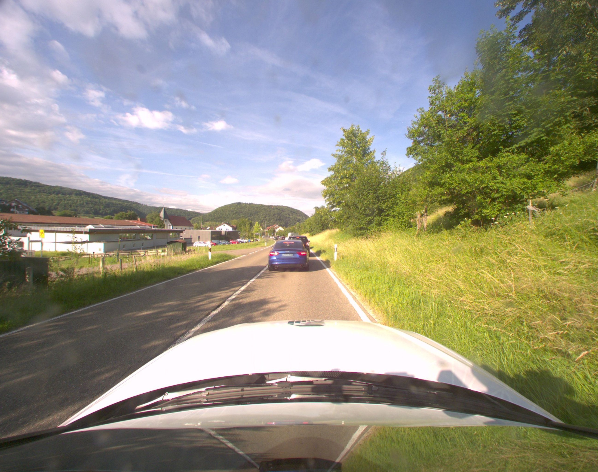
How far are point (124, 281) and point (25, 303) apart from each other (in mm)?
2090

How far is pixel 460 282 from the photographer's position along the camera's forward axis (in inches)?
189

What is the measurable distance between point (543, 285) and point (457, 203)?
793cm

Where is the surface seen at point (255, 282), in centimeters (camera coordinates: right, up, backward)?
(-145, -155, -753)

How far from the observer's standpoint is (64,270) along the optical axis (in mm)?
7728

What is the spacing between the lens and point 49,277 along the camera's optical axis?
6350mm

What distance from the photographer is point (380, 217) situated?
19222 mm

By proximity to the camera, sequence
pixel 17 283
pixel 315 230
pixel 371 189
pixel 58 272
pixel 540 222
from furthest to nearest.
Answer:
pixel 315 230 > pixel 371 189 > pixel 58 272 > pixel 17 283 > pixel 540 222

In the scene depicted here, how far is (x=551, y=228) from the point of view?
5.43 m

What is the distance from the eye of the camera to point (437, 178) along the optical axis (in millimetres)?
8666

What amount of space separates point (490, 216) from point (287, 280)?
7.61 meters

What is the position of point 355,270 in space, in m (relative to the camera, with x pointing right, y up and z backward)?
(1.97, -1.18, -7.72)

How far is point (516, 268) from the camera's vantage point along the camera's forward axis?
4591mm

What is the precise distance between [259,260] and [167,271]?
6.01 metres

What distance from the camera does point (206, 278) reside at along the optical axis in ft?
26.9

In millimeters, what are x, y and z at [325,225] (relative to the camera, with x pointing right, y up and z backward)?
(7179, 2887, -60463)

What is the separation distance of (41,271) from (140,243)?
58.2 meters

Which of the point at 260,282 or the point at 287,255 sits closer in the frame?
the point at 260,282

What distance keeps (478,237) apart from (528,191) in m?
1.93

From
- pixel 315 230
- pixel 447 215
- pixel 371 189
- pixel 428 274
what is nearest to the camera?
pixel 428 274

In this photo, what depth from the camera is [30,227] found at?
528 cm

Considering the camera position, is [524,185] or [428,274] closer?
[428,274]
